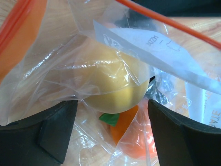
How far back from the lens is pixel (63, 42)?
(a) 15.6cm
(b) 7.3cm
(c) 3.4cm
a
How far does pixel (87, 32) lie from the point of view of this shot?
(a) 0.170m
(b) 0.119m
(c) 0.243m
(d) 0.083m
a
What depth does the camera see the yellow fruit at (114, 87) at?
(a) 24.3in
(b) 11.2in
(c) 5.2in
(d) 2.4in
c
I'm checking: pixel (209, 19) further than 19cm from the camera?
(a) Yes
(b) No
a
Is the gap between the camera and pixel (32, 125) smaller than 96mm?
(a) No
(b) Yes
b
